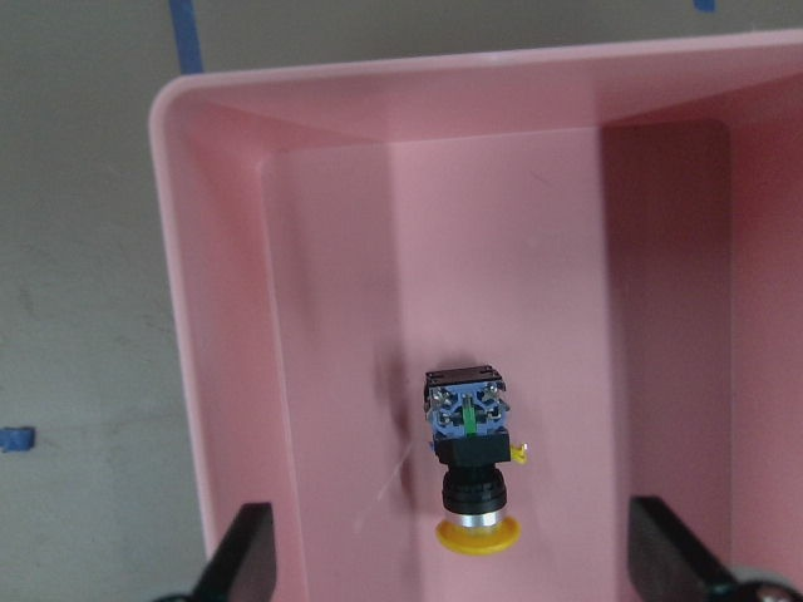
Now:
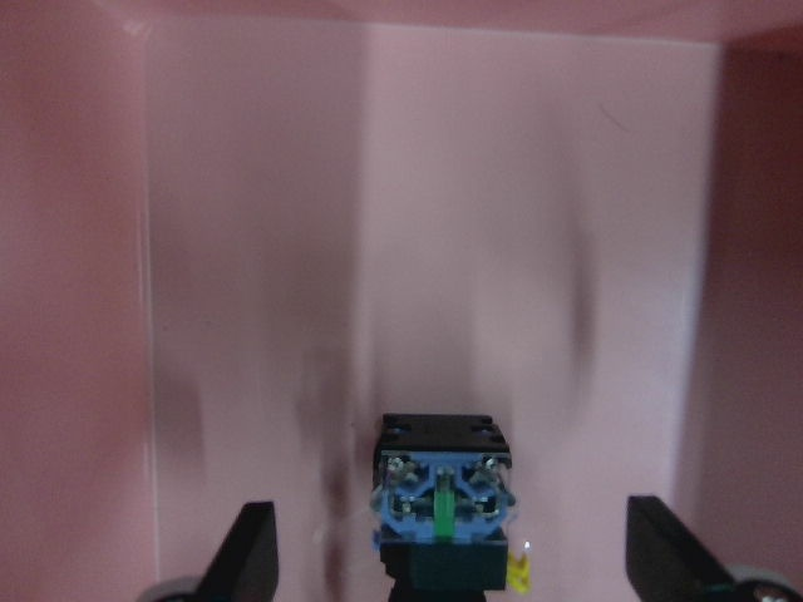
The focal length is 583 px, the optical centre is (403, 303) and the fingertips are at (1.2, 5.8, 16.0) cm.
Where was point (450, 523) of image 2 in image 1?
[474, 425]
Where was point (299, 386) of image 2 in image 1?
[372, 363]
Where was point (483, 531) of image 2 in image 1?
[493, 427]
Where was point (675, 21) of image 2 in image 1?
[567, 120]
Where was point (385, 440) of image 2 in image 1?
[430, 383]
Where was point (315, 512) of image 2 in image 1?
[391, 442]
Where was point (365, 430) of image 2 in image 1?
[416, 383]
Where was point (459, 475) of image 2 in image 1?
[475, 397]
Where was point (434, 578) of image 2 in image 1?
[469, 459]
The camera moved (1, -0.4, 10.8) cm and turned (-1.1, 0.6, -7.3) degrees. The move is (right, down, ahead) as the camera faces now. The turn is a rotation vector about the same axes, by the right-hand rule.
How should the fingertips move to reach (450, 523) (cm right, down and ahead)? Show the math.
Match in image 1: (474, 425)
Lens distortion: small
Corrected for the turn = (474, 425) rotated by (1.1, -0.6, 7.3) degrees = (452, 421)
Shift in y = 421 - 523 = -102 px
Pixels from centre = 421 - 303 = 118 px
Depth = (focal length * move down - pixels from centre * move ahead) / shift = (583 * (-0.4) - 118 * 10.8) / (-102) = (-233.2 - 1274.4) / (-102) = -1507.6 / (-102) = 14.8 cm
Right of the camera = (x - centre x) * depth / focal length = (450 - 403) * 14.8 / 583 = 1.2 cm
Down from the camera = (y - centre y) * depth / focal length = (523 - 303) * 14.8 / 583 = 5.6 cm
Offset = (right, down, depth) - fingertips = (1.2, 5.6, 14.8) - (1.2, 5.8, 16.0) = (0.0, -0.2, -1.2) cm
If I closed now, would that point be between the fingertips? yes
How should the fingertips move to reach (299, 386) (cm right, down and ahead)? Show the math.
Match in image 1: (372, 363)
Lens distortion: small
Corrected for the turn = (372, 363) rotated by (1.1, -0.6, 7.3) degrees = (359, 347)
Shift in x = 359 - 299 = 60 px
Pixels from centre = 359 - 403 = -44 px
Depth = (focal length * move right - pixels from centre * move ahead) / shift = (583 * 1 - (-44) * 10.8) / 60 = (583 - (-475.2)) / 60 = 1058.2 / 60 = 17.6 cm
Right of the camera = (x - centre x) * depth / focal length = (299 - 403) * 17.6 / 583 = -3.1 cm
Down from the camera = (y - centre y) * depth / focal length = (386 - 303) * 17.6 / 583 = 2.5 cm
Offset = (right, down, depth) - fingertips = (-3.1, 2.5, 17.6) - (1.2, 5.8, 16.0) = (-4.3, -3.3, 1.6) cm
If I closed now, would that point be between the fingertips? no
